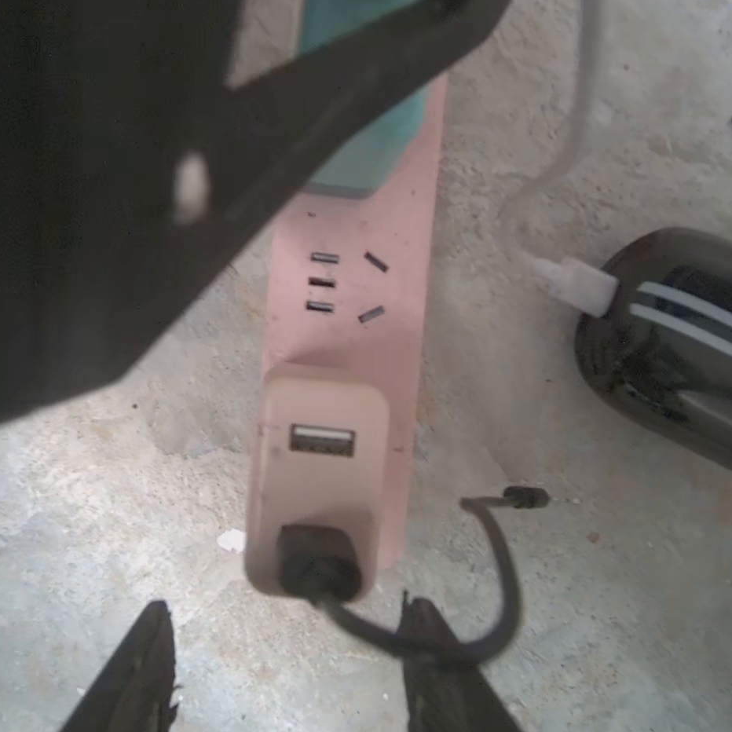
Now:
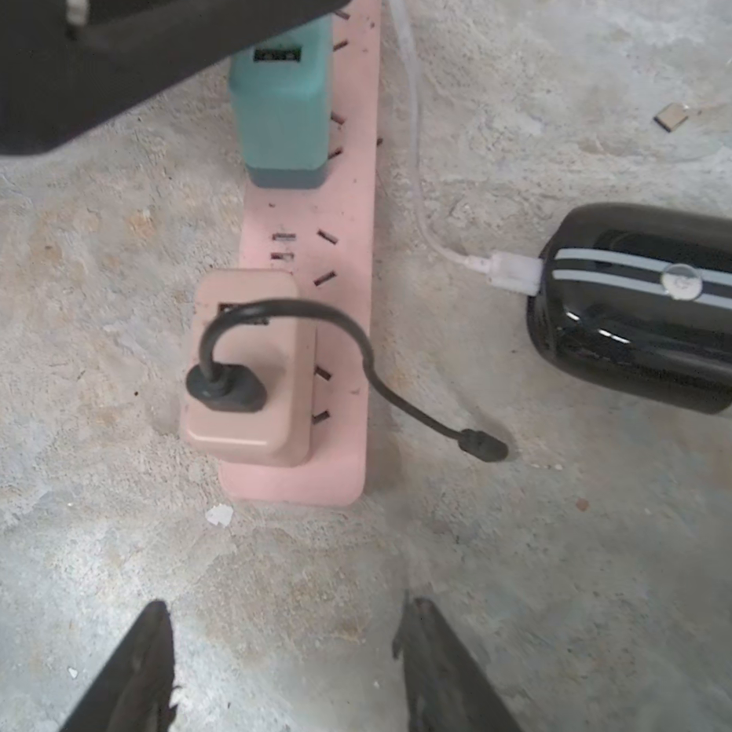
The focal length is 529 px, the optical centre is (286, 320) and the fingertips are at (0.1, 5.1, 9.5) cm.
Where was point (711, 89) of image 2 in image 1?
out of view
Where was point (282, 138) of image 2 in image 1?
[342, 160]
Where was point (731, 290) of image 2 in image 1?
out of view
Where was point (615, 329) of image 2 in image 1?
[678, 384]
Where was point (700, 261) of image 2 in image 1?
out of view
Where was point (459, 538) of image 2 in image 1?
[474, 566]
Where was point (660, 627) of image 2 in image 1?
[643, 646]
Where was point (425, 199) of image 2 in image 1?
[473, 193]
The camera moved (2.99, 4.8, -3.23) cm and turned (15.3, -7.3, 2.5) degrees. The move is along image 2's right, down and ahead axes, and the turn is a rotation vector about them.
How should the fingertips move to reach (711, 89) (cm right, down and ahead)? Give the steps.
Same point in image 1: out of view, so can't triangulate
Estimated depth: about 20.1 cm
Right of the camera: about 16.2 cm
Down from the camera: about -8.2 cm
Offset = (right, down, depth) - fingertips = (16.2, -8.2, 20.1) - (0.1, 5.1, 9.5) = (16.1, -13.3, 10.6) cm
Between the fingers? no
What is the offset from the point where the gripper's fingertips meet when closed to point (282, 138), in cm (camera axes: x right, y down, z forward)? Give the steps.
Same point in image 1: (342, 160)
Lens distortion: small
With the camera's turn undone = (342, 160) rotated by (-15.3, 7.3, -2.5) degrees = (404, 301)
Shift in y = 301 - 138 = 163 px
Pixels from centre = 301 - 320 = -19 px
Depth = (focal length * move down - pixels from centre * move ahead) / shift = (529 * 4.8 - (-19) * (-3.23)) / 163 = (2539.2 - 61.37) / 163 = 2477.83 / 163 = 15.2 cm
Right of the camera: about -0.1 cm
Down from the camera: about -4.9 cm
Offset = (right, down, depth) - fingertips = (-0.1, -4.9, 15.2) - (0.1, 5.1, 9.5) = (-0.2, -10.0, 5.7) cm
Between the fingers? no
